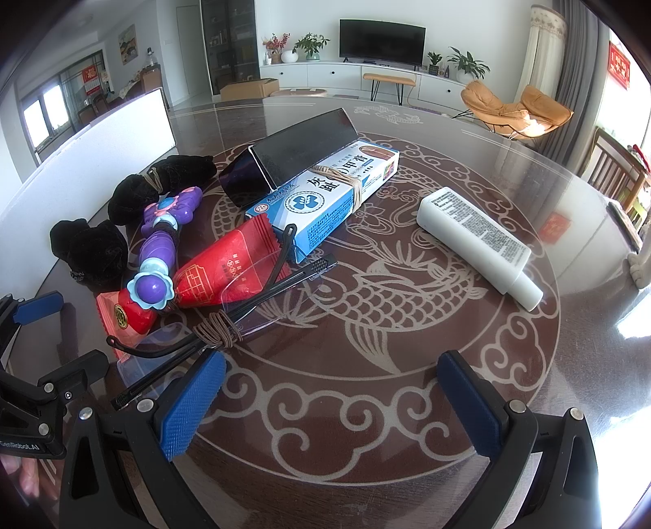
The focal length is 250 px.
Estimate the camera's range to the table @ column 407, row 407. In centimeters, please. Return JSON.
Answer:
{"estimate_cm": 10.0}
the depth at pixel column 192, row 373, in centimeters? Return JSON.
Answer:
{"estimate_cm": 8.2}
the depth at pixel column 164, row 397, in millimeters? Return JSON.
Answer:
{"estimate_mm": 65}
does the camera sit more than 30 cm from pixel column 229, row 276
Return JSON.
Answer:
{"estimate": false}
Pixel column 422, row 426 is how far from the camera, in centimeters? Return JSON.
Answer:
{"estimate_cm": 9.5}
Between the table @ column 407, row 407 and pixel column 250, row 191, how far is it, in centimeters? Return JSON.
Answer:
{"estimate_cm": 15.5}
